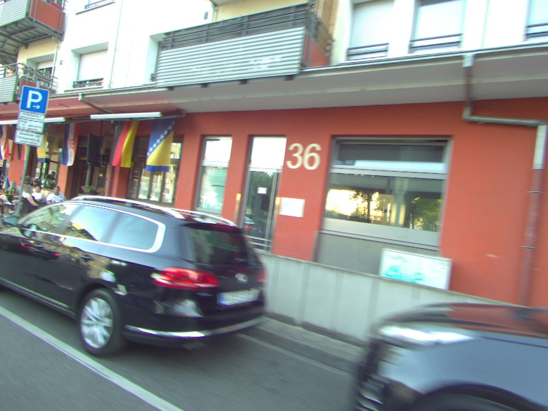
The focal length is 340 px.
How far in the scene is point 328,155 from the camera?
739 centimetres

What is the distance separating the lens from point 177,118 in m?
9.67

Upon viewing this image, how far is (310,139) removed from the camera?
25.1ft

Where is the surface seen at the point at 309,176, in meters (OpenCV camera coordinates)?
(0.80, -0.63, 7.55)

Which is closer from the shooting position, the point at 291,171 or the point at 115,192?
the point at 291,171

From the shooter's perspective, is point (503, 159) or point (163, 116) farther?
point (163, 116)

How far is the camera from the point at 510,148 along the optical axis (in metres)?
5.64

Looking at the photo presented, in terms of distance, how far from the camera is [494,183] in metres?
5.71

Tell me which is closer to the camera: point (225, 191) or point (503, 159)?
point (503, 159)

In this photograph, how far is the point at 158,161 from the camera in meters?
9.91

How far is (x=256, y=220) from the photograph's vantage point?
942 cm

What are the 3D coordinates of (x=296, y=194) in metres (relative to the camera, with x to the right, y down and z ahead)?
(0.52, -0.24, 7.66)

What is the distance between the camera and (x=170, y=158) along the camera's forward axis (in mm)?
9993

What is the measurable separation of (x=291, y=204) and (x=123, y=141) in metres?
6.04

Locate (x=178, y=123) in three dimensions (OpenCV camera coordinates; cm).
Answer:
(-273, -227, 992)

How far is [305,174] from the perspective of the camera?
760 cm

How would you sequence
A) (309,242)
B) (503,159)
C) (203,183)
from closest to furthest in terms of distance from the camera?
(503,159) → (309,242) → (203,183)

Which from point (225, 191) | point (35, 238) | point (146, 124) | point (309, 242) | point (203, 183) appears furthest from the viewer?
point (146, 124)

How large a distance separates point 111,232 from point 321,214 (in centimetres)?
463

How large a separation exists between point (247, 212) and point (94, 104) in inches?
245

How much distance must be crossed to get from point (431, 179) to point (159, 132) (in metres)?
7.43

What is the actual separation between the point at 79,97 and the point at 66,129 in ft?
9.75

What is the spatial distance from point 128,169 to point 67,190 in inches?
136
